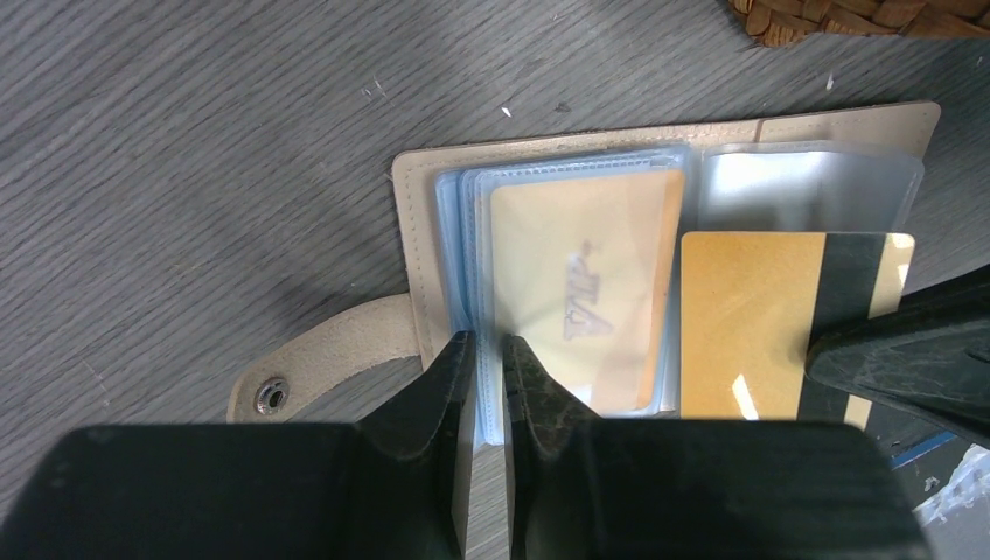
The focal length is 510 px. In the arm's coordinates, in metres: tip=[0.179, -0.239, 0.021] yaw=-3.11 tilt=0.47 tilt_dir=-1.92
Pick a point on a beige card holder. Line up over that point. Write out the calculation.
Beige card holder: pixel (376, 333)
Going straight down, the gripper lands at: (478, 326)
Offset right in the picture ≈ -0.031 m
Offset up in the picture ≈ 0.003 m
Picture right, in the arm's axes = (cos(yaw), sin(yaw)) = (cos(-3.11), sin(-3.11)) = (-1.000, -0.032)
Picture up, in the arm's axes = (-sin(yaw), cos(yaw)) = (0.032, -1.000)
Move = offset right × picture right + offset up × picture up = -0.031 × (-1.000, -0.032) + 0.003 × (0.032, -1.000) = (0.031, -0.002) m
Target = tip + move = (0.179, -0.239) + (0.031, -0.002) = (0.210, -0.241) m
Length of the move = √(0.031² + (-0.002)²) = 0.031 m
Lined up before the move (within 0.02 m)? 0.031 ≥ 0.02, so no
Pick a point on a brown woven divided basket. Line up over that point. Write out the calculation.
Brown woven divided basket: pixel (785, 29)
Going straight down, the gripper lands at: (478, 326)
Offset right in the picture ≈ 0.076 m
Offset up in the picture ≈ 0.085 m
Picture right, in the arm's axes = (cos(yaw), sin(yaw)) = (cos(-3.11), sin(-3.11)) = (-1.000, -0.032)
Picture up, in the arm's axes = (-sin(yaw), cos(yaw)) = (0.032, -1.000)
Move = offset right × picture right + offset up × picture up = 0.076 × (-1.000, -0.032) + 0.085 × (0.032, -1.000) = (-0.073, -0.087) m
Target = tip + move = (0.179, -0.239) + (-0.073, -0.087) = (0.106, -0.326) m
Length of the move = √((-0.073)² + (-0.087)²) = 0.114 m
Lined up before the move (within 0.02 m)? 0.114 ≥ 0.02, so no
